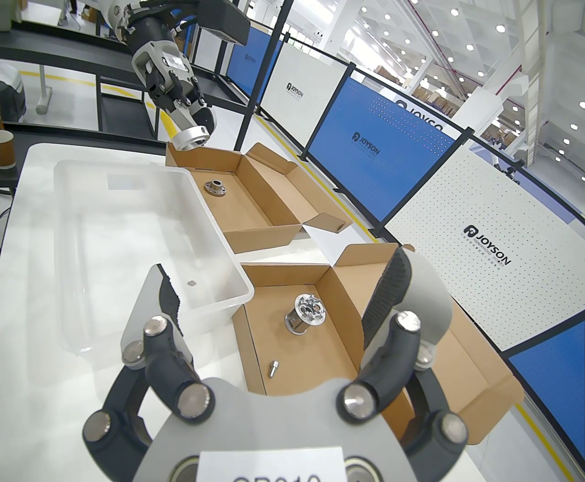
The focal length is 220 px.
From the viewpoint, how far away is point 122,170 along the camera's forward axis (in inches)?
14.21

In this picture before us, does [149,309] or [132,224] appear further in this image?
[132,224]

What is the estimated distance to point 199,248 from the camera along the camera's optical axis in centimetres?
38.3

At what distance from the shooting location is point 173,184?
42.4cm

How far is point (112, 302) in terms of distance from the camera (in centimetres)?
28.5

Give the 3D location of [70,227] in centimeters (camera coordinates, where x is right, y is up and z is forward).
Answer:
(-33.3, 1.7, 32.2)

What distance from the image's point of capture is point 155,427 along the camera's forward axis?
22.0 centimetres

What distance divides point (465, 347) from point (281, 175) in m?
0.676

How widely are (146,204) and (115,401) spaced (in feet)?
1.436

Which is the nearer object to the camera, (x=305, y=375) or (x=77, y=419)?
(x=77, y=419)

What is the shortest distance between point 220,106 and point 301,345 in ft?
2.247

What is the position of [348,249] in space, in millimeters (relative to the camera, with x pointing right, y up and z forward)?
(121, -26, 437)

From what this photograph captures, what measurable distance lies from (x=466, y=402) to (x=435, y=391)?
39.1 cm

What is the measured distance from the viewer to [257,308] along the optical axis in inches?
14.61

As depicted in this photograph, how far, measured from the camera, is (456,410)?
0.300m

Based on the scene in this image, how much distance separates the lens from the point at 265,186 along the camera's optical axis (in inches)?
23.92

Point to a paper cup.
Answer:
(6, 148)

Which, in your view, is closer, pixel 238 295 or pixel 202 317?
pixel 202 317
